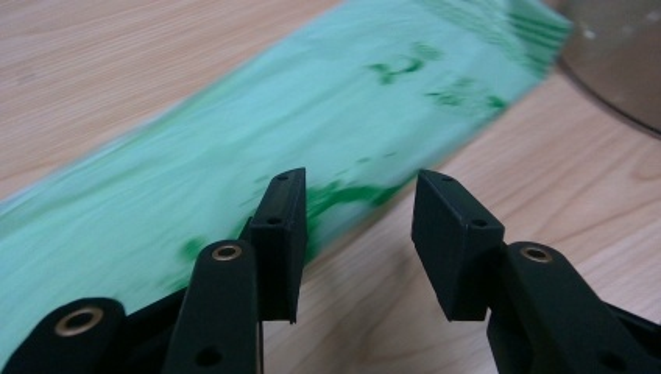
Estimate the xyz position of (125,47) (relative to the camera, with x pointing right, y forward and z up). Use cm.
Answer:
(-10.8, 17.6, 7.4)

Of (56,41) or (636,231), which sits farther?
(56,41)

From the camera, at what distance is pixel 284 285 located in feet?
0.249

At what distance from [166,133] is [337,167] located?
77mm

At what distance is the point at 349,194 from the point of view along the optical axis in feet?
0.417

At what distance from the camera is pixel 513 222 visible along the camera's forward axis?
11.8 centimetres

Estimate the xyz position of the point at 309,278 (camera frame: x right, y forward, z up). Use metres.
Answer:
(-0.007, 0.113, -0.030)

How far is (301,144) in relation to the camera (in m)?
0.139

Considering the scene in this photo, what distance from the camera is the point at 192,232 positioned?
0.405 feet

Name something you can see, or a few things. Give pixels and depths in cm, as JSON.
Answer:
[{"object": "bag", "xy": [258, 156], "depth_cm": 13.7}]

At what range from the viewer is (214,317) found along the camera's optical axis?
0.054m

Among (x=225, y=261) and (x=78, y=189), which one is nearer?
(x=225, y=261)

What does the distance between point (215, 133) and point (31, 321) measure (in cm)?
9.1

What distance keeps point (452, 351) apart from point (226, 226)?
3.36 inches

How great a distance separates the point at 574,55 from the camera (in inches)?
6.01

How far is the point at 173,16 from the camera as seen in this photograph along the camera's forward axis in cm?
18.6

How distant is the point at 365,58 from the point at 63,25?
17.1cm

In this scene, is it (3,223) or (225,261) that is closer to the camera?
(225,261)
